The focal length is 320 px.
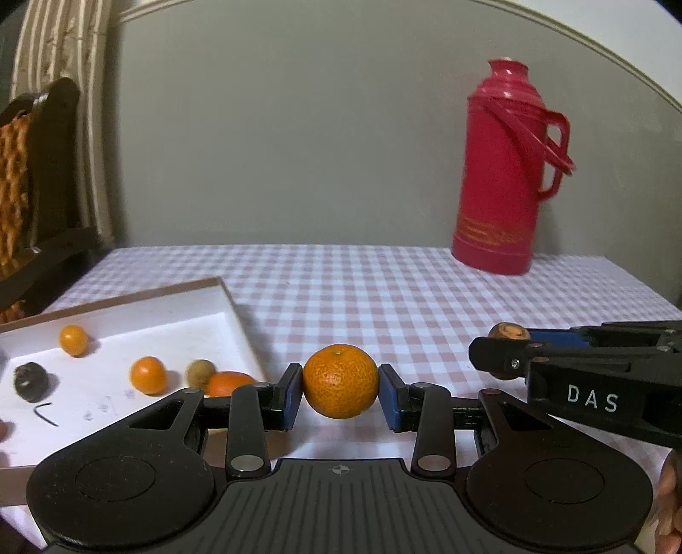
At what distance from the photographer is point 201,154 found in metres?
0.53

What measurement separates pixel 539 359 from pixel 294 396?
3.89 inches

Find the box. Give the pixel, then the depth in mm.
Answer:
(128,307), 287 mm

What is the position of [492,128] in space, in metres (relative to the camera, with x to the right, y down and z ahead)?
(0.231, -0.250, 0.396)

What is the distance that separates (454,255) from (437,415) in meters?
0.50

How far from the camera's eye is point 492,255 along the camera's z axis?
0.47 m

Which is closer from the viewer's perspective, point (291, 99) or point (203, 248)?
point (291, 99)

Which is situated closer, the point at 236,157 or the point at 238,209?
the point at 236,157

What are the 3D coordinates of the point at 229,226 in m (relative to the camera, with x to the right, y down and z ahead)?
(-0.218, -0.131, 0.591)

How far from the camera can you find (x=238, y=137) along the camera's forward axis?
0.52 meters

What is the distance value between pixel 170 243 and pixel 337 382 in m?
0.61

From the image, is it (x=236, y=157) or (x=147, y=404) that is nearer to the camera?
(x=147, y=404)

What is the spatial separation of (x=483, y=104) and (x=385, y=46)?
214 mm

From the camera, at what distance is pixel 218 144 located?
0.52m

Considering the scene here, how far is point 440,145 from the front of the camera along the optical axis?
52.4 cm

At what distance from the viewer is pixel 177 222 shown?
0.58 metres

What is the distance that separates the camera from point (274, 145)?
1.725 feet

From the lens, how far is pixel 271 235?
1.971 feet
